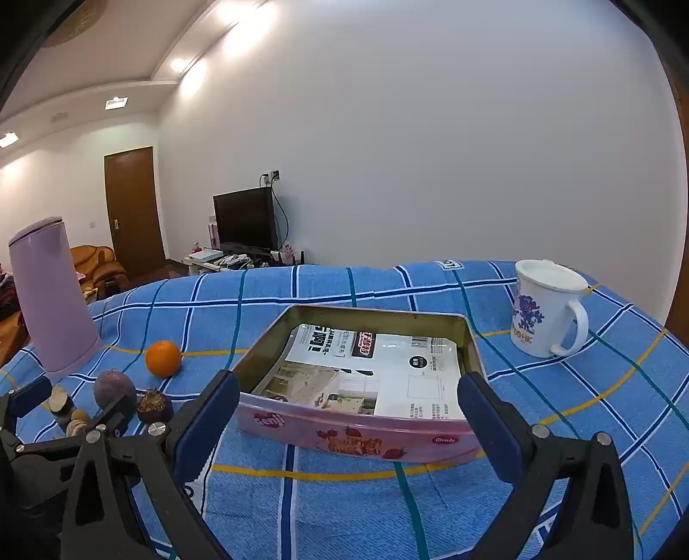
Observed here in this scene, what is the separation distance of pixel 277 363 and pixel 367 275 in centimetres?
17.4

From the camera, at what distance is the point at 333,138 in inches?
52.65

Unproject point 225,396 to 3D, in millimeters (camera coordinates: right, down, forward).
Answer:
(-45, 37, 86)

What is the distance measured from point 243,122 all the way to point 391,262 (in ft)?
5.446

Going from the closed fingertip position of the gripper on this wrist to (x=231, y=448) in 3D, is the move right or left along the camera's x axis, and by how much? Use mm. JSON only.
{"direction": "left", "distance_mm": 93}

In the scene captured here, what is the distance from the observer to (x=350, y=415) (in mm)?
155

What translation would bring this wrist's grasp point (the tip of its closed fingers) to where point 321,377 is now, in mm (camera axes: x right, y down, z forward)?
(-27, 44, 127)

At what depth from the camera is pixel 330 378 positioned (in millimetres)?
255

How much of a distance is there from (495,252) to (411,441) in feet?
3.807

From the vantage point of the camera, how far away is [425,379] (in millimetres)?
244

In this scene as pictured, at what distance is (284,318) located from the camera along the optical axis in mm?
288

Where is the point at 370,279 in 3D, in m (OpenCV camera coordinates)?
(0.032, -0.025, 0.363)

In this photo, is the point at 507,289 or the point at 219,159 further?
the point at 219,159

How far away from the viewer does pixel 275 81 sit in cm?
138.1

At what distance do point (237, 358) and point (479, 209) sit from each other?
115.5cm

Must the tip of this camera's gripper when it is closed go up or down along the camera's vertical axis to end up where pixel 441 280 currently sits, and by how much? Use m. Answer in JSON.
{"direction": "up", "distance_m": 0.060}

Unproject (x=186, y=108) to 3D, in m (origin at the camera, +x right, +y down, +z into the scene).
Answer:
(-1.961, -2.291, 2.145)

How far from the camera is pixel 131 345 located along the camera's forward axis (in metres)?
0.295

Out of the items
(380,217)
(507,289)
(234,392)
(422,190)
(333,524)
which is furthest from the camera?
(380,217)

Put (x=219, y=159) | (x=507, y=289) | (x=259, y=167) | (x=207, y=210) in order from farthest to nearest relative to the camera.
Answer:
(x=207, y=210) → (x=219, y=159) → (x=259, y=167) → (x=507, y=289)

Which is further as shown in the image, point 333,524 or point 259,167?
point 259,167

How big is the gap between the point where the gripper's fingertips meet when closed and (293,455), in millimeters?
102

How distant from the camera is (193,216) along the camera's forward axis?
261.6cm

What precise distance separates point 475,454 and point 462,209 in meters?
1.168

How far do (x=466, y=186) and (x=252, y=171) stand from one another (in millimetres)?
1558

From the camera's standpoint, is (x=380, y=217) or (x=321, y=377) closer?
(x=321, y=377)

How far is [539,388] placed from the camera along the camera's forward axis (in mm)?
202
